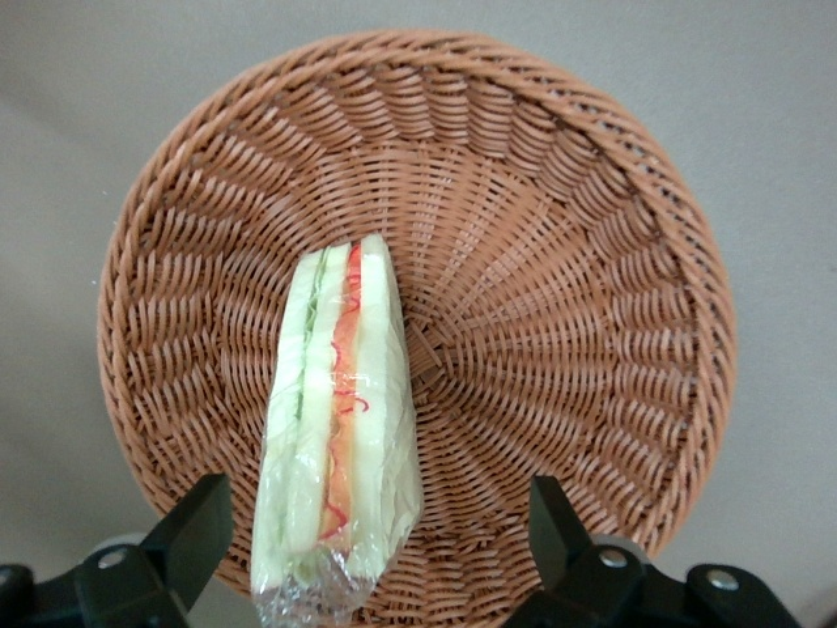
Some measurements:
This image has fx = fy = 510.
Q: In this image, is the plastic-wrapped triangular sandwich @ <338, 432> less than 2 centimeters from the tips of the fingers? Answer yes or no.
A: no
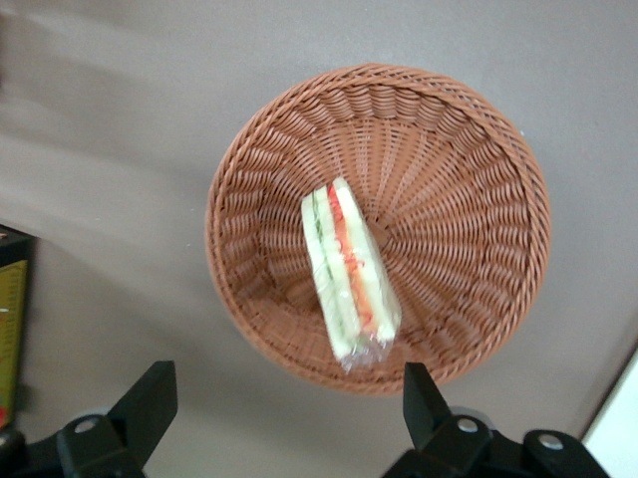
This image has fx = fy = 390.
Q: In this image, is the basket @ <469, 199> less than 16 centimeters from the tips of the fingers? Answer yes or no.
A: no
